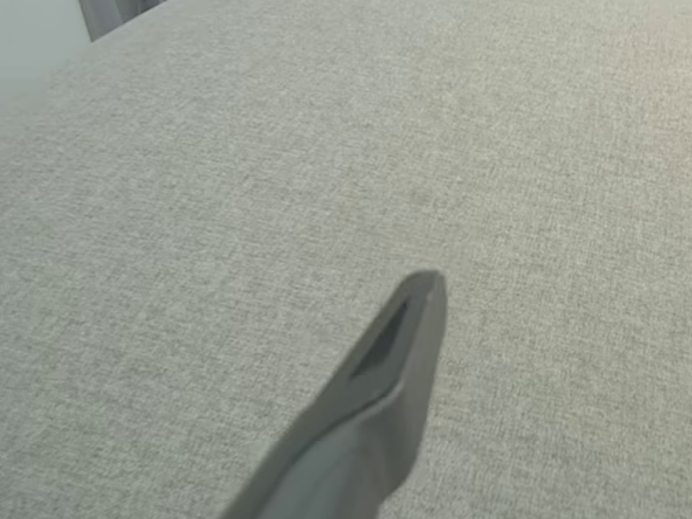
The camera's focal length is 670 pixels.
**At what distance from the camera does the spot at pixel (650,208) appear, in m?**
0.246 meters.

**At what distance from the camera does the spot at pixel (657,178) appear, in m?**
0.258 meters.

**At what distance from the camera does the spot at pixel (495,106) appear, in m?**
0.305 meters.

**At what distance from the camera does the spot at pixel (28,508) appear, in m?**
0.204 meters.

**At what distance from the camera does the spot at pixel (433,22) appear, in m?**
0.377 meters.

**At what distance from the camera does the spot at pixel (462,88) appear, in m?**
0.317 meters.

